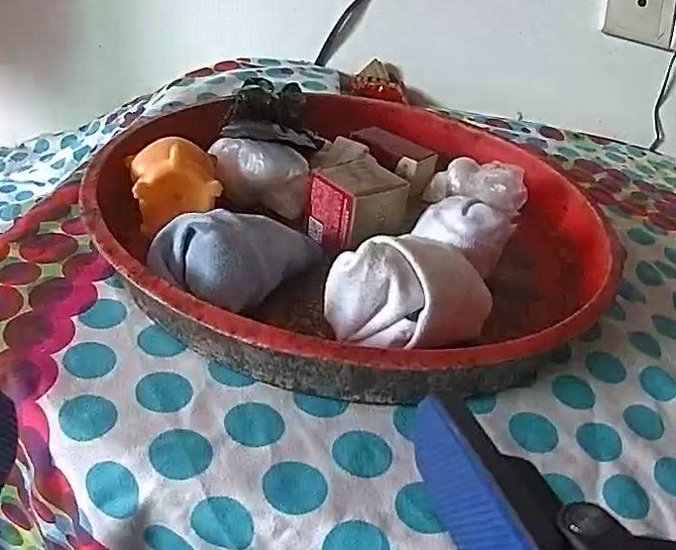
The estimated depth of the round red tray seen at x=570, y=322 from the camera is 265 millimetres.
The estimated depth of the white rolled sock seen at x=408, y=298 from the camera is 264 millimetres.
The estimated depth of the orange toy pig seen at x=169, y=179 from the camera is 322 millimetres.
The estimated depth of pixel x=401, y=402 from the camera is 262 millimetres.
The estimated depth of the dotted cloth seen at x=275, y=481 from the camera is 222 millimetres.
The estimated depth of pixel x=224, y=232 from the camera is 280 millimetres.
